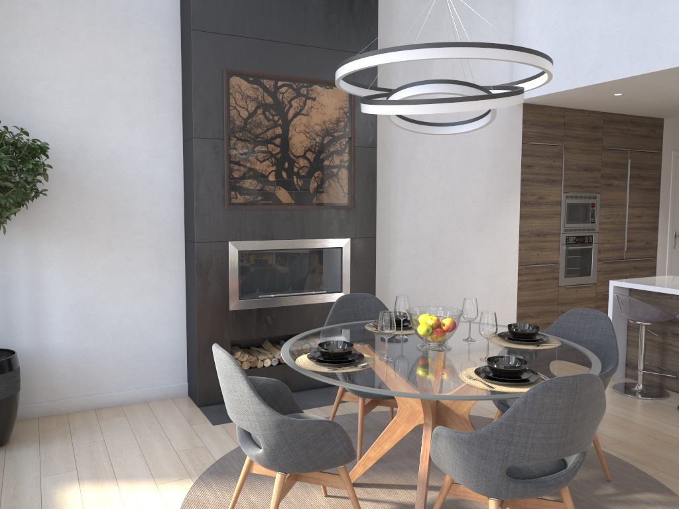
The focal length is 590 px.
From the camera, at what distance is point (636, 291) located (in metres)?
4.93

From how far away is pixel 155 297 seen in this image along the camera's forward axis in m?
4.39

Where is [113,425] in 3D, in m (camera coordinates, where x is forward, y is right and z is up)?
(3.93, -1.51, -1.14)

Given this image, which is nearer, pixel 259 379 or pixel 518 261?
pixel 259 379

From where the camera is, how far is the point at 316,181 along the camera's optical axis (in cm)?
456

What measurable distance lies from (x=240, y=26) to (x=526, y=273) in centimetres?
375

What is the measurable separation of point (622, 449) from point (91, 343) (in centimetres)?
359

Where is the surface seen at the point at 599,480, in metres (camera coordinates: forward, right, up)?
(3.14, 1.39, -1.21)

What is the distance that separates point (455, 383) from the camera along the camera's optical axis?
91.6 inches

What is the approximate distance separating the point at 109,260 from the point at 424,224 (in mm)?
2755

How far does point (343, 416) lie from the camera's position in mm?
4078

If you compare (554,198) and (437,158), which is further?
(554,198)

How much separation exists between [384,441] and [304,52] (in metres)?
2.92

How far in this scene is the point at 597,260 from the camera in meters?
6.61

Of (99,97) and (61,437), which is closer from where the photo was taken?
(61,437)

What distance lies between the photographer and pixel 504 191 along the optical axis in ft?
19.3

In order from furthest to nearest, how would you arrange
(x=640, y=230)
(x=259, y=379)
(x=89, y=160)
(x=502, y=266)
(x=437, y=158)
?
(x=640, y=230) > (x=502, y=266) > (x=437, y=158) > (x=89, y=160) > (x=259, y=379)

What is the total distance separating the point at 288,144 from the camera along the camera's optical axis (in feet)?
14.5

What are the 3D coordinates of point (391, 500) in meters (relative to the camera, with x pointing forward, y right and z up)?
(2.93, 0.26, -1.23)

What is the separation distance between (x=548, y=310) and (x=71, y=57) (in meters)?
5.06

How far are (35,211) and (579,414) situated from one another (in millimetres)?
3575

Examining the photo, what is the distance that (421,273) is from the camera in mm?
5499

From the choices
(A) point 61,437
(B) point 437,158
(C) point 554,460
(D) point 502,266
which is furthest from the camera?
(D) point 502,266
